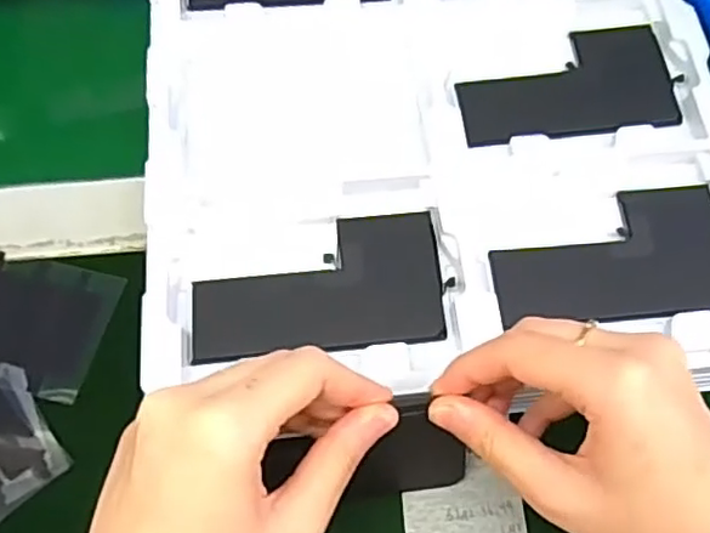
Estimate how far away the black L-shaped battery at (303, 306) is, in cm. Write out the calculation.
Opposite edges: (191, 301), (440, 275)
Actual size ~ 10.9 cm
Size in the image = sqrt((440 - 191)**2 + (301 - 275)**2) = 250 px
Focal length ~ 730 px
Depth = focal length * actual size / size in the image = 730 * 10.9 / 250 = 31.8 cm
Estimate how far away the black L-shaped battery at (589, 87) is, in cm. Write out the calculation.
Opposite edges: (457, 99), (669, 74)
Actual size ~ 10.6 cm
Size in the image = sqrt((669 - 457)**2 + (99 - 74)**2) = 213 px
Depth = focal length * actual size / size in the image = 730 * 10.6 / 213 = 36.3 cm
